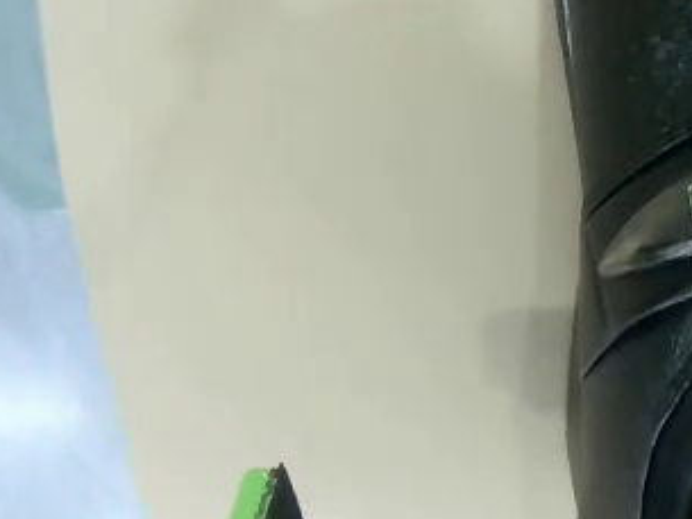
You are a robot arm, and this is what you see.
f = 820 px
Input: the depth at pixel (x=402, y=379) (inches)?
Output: 8.3 inches
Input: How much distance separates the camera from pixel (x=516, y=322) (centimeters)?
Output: 20.2 centimeters
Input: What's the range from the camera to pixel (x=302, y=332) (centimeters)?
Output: 20.6 centimeters
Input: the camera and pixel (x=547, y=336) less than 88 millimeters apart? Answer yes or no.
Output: No
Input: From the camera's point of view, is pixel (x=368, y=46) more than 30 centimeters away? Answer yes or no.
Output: No
